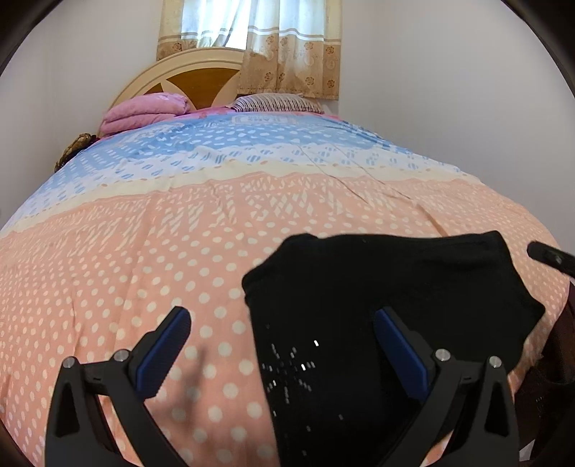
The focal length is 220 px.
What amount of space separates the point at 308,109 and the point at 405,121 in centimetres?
79.6

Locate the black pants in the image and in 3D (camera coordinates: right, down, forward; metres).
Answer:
[388,298], at (0.074, 0.036, 0.136)

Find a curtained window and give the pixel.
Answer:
(252, 36)

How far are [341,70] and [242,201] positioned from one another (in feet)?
6.556

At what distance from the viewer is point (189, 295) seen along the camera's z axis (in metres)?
0.171

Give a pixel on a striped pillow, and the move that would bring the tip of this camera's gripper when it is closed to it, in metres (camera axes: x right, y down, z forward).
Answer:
(277, 102), offset (-0.024, -1.009, 1.149)

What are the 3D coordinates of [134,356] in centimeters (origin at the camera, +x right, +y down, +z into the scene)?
(-5.5, 4.2, 6.2)

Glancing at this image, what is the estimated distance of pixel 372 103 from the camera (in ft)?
5.560

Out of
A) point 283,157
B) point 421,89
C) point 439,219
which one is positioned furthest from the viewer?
point 421,89

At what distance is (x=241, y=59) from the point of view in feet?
3.990

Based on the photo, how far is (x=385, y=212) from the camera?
0.281 m

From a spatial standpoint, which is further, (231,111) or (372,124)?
(372,124)

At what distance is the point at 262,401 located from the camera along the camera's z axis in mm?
111

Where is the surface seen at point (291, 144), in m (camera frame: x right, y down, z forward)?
(0.028, -0.274, 0.554)

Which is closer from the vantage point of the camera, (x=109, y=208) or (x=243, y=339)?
(x=243, y=339)

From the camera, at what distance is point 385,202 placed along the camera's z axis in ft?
1.010

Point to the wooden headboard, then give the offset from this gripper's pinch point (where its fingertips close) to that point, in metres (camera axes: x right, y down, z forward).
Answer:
(194, 83), offset (-0.660, -1.279, 1.122)

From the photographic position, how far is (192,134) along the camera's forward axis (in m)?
0.668

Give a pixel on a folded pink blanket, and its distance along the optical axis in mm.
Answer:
(140, 110), 956 mm

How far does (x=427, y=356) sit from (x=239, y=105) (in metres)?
1.512

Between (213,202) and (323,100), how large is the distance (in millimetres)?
1888

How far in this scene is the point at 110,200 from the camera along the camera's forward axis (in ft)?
0.995
